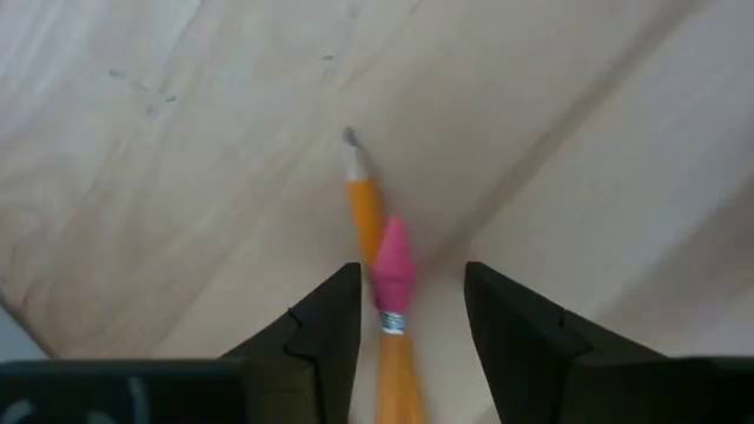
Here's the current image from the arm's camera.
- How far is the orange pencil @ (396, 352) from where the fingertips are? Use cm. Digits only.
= 2.3
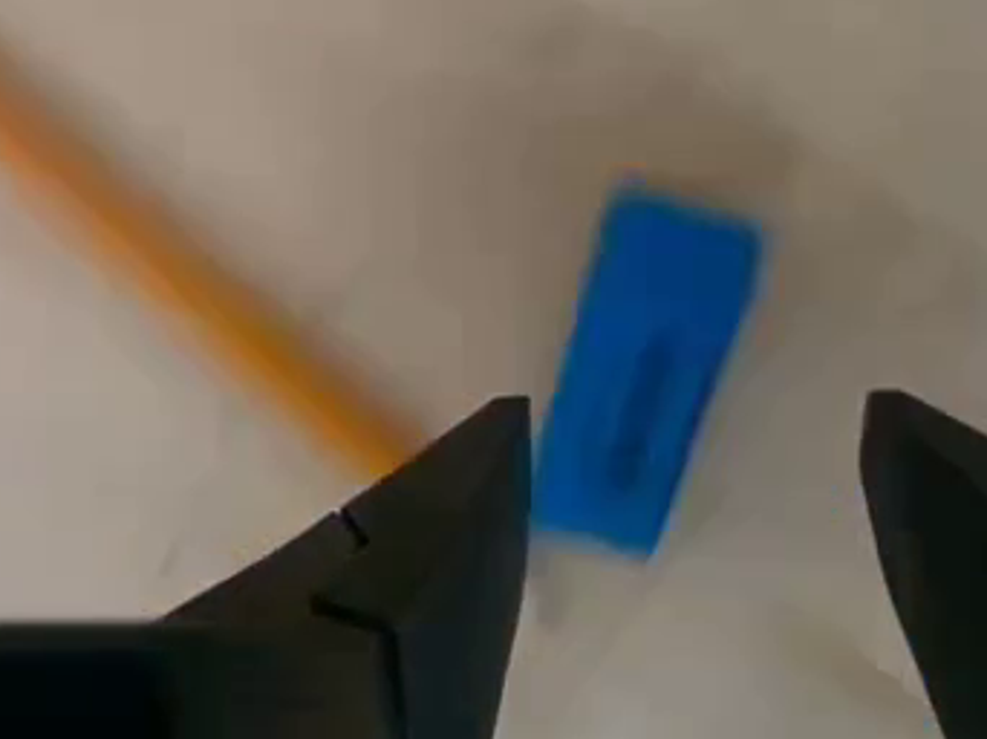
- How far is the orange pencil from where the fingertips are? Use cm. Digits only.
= 10.3
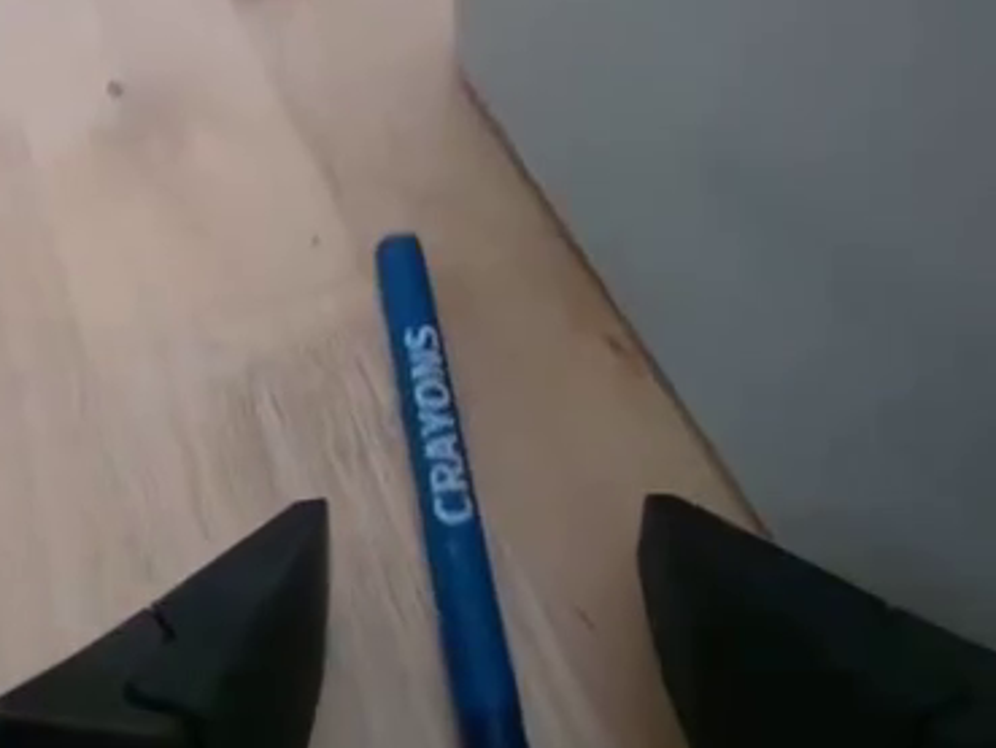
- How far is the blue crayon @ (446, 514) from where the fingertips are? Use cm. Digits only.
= 1.1
